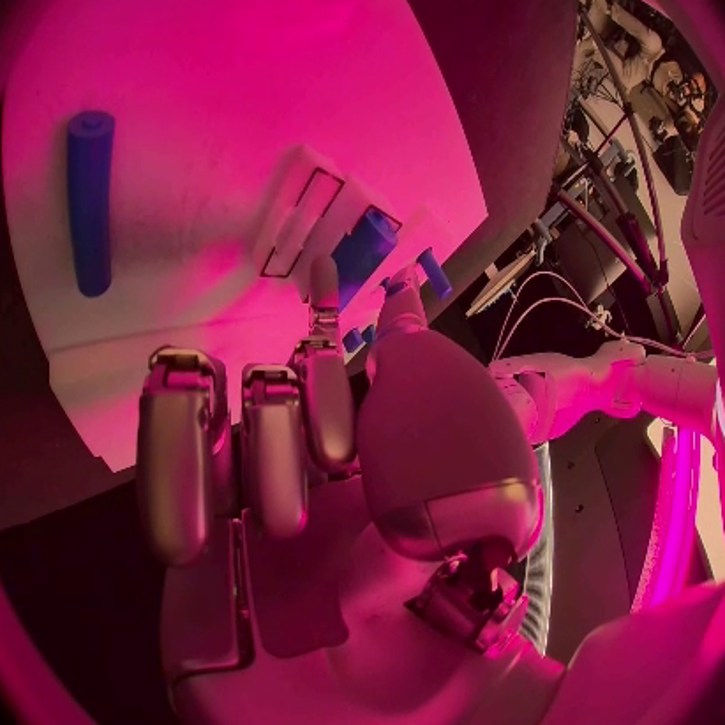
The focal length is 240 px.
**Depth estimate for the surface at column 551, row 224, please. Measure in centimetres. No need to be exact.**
Depth: 96 centimeters.

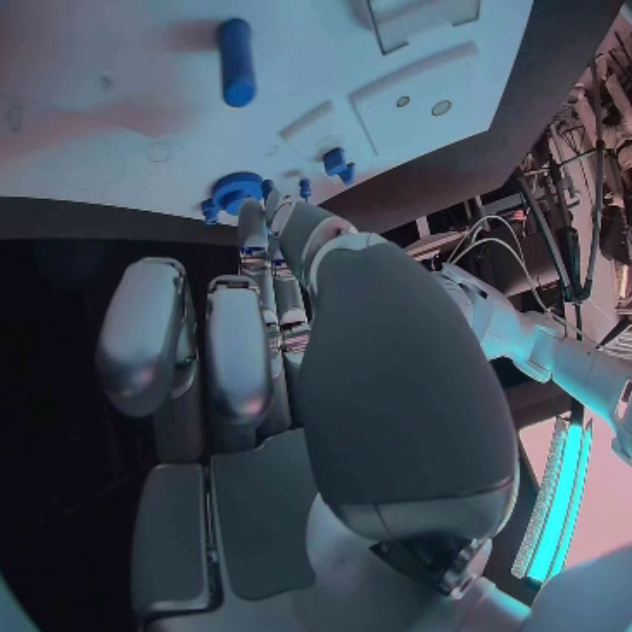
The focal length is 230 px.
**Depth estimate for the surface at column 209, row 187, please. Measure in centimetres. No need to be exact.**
Depth: 22 centimeters.

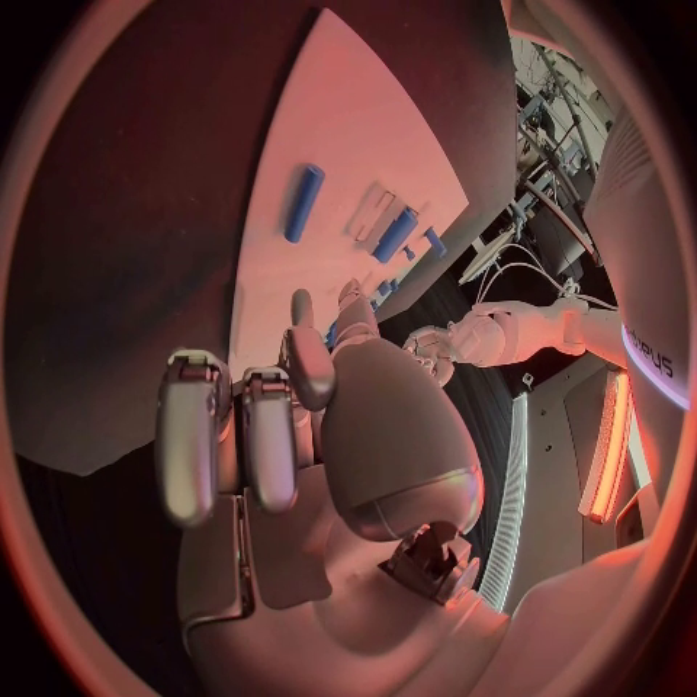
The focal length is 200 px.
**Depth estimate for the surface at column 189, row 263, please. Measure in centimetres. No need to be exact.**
Depth: 12 centimeters.

